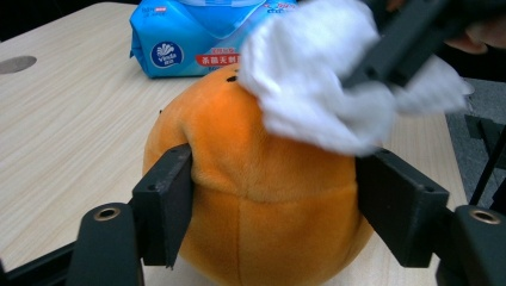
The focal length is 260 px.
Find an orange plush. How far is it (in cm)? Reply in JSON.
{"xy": [279, 230], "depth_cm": 7.7}
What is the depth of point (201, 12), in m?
0.271
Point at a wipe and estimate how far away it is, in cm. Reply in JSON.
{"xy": [304, 49], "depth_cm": 7.2}
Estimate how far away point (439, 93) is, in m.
0.096
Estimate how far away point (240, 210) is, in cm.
7.7
